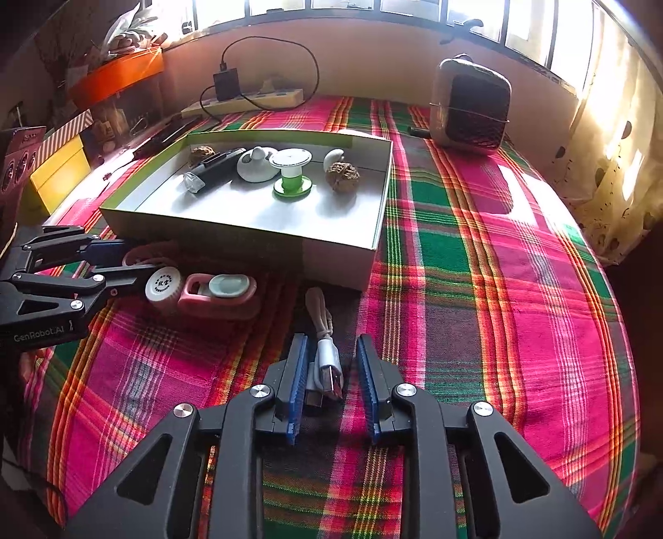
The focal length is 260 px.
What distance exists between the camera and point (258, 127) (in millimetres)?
320

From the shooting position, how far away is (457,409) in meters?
0.069

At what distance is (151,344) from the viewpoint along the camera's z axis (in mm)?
124

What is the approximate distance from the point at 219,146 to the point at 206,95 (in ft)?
1.358

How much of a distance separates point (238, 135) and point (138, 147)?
30.0 cm

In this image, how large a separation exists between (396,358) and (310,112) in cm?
41.2

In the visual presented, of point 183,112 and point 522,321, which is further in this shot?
point 183,112

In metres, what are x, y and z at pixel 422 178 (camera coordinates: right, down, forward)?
(0.094, -0.100, 0.232)

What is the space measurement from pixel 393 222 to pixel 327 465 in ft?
0.549

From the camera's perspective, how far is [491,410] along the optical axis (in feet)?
0.199

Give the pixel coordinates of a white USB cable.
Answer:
[328, 361]

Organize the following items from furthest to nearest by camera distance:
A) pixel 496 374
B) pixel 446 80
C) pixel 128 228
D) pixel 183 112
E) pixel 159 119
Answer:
pixel 159 119, pixel 183 112, pixel 446 80, pixel 128 228, pixel 496 374

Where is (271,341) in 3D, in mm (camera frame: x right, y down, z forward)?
(-31, 34, 131)

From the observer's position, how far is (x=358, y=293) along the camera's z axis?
0.491ft

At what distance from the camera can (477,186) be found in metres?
0.235

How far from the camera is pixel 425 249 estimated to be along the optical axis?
0.172 m

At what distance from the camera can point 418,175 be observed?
0.779ft

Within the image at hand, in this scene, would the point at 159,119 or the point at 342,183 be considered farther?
the point at 159,119
